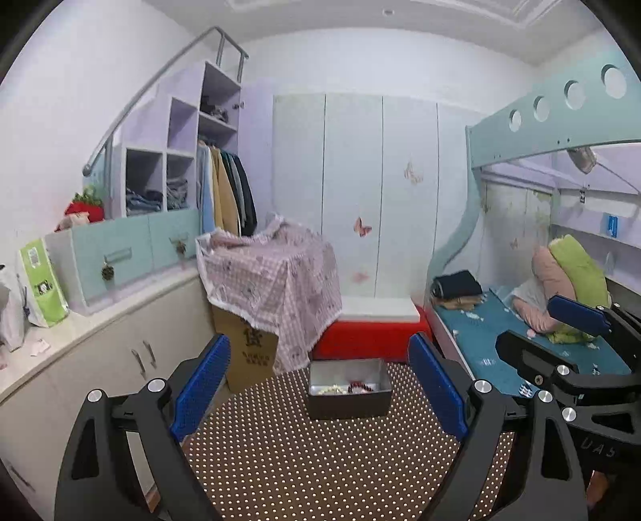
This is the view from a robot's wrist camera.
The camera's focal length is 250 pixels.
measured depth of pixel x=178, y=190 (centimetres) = 108.2
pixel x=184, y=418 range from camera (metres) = 0.066
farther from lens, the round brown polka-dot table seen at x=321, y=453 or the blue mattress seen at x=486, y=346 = blue mattress
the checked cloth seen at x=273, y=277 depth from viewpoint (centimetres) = 100.5
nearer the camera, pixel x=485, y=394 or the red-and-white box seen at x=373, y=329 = pixel x=485, y=394
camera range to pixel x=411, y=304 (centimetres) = 163.7
